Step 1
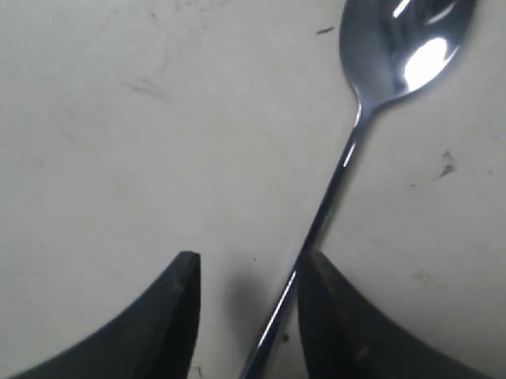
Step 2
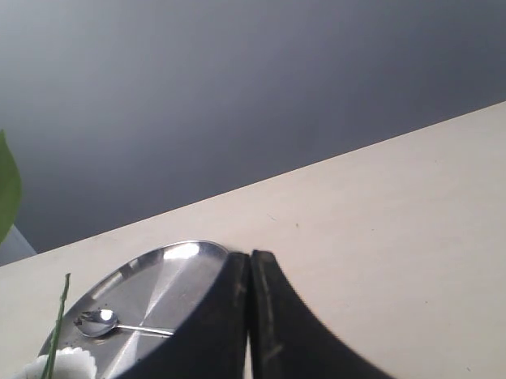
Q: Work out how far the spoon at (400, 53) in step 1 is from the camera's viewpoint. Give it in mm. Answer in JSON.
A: {"answer_mm": 116}
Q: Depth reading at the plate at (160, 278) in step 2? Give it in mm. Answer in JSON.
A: {"answer_mm": 554}
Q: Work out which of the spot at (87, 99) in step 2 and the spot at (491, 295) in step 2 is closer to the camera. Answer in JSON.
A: {"answer": "spot at (491, 295) in step 2"}
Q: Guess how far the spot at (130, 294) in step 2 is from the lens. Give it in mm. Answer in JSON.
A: {"answer_mm": 530}
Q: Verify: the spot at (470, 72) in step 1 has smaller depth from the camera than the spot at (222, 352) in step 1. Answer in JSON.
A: {"answer": true}
